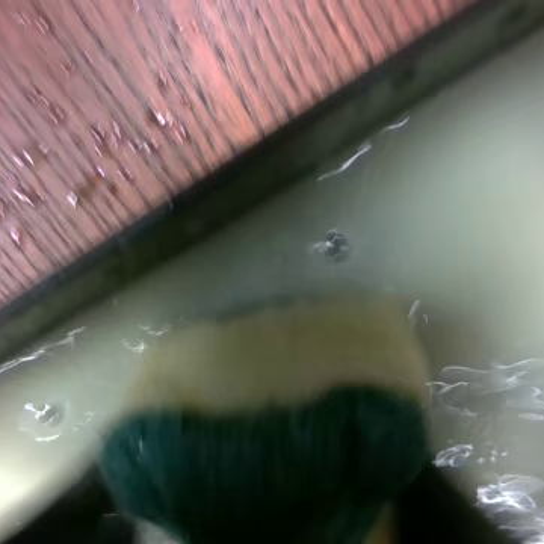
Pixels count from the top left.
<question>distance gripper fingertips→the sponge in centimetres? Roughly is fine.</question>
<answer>approx. 2 centimetres</answer>
